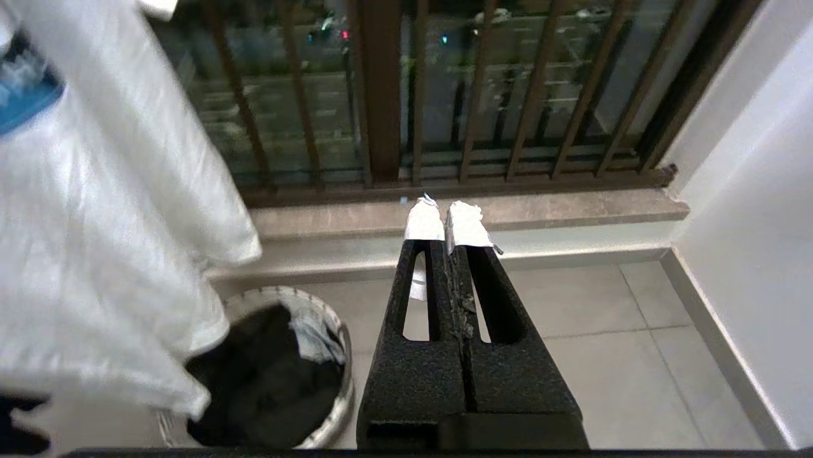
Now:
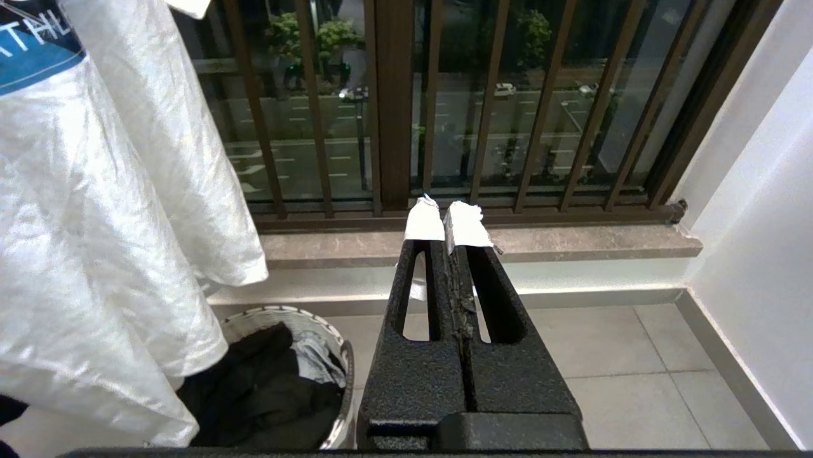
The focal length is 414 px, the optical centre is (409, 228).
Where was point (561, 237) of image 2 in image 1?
[551, 204]
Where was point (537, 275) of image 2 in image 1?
[527, 241]
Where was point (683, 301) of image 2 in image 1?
[667, 259]
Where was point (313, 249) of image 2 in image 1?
[305, 223]
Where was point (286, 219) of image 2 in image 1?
[276, 194]
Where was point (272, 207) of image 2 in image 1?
[260, 179]
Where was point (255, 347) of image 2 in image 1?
[255, 329]
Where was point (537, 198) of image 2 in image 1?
[529, 165]
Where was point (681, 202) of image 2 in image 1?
[671, 166]
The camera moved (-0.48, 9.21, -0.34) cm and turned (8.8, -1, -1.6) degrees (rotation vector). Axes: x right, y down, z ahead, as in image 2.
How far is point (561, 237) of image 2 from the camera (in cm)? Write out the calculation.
Match in image 1: (551, 204)
Lens distortion: small
With the camera's turn undone = (551, 204) rotated by (-8.8, 1, 1.6) degrees = (559, 272)
Disparity in y = 272 - 237 = 35 px
Pixels from centre = 272 - 228 = 44 px
Depth = (focal length · move down - pixels from centre · move ahead) / disparity = (414 · 9.21 - 44 · (-0.34)) / 35 = (3812.94 - (-14.96)) / 35 = 3827.9 / 35 = 109.4 cm
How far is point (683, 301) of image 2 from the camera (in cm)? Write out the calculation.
Match in image 1: (667, 259)
Lens distortion: small
With the camera's turn undone = (667, 259) rotated by (-8.8, 1, 1.6) degrees = (682, 333)
Disparity in y = 333 - 301 = 32 px
Pixels from centre = 333 - 228 = 105 px
Depth = (focal length · move down - pixels from centre · move ahead) / disparity = (414 · 9.21 - 105 · (-0.34)) / 32 = (3812.94 - (-35.7)) / 32 = 3848.64 / 32 = 120.3 cm
